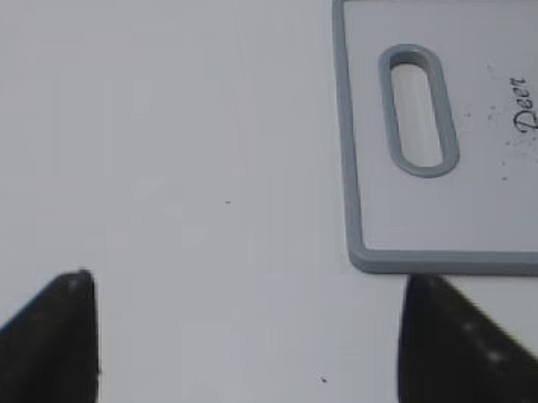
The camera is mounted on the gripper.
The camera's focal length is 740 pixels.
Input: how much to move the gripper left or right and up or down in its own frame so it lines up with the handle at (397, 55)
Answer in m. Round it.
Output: Move the gripper 0.10 m to the right and 0.05 m down.
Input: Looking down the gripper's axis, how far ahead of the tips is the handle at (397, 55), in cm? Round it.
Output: It's 38 cm.
